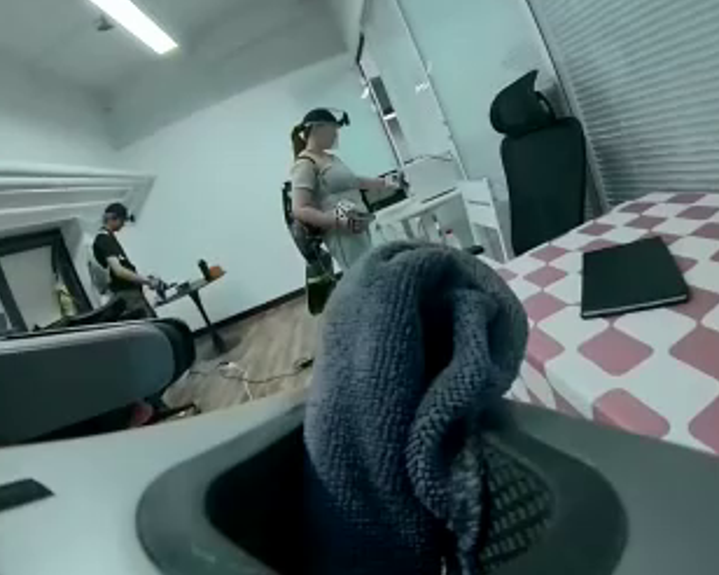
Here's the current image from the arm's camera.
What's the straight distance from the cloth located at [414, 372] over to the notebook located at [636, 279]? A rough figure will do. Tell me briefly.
approx 2 ft

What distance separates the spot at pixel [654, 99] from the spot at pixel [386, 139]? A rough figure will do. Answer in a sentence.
They're about 11 ft apart.

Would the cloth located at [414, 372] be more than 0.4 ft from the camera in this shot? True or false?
false

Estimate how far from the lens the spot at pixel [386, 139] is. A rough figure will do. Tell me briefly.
Maybe 12 ft.

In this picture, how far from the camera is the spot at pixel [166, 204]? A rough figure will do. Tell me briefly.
About 12 ft from the camera.

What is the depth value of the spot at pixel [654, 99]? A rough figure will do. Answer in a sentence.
I'd say 2 ft.

